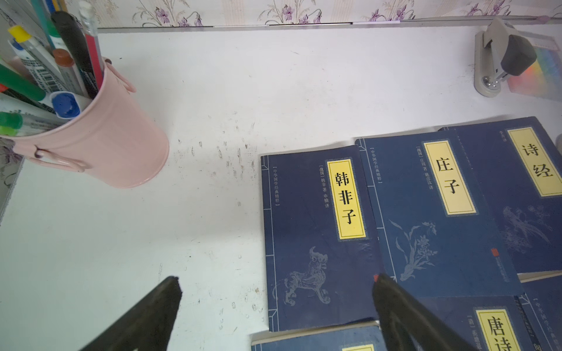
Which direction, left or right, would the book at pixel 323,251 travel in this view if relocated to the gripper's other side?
left

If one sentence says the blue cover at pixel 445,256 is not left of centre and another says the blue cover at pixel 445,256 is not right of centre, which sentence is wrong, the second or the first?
the second

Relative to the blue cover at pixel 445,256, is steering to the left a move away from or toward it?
away from

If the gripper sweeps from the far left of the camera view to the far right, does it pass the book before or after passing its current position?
after

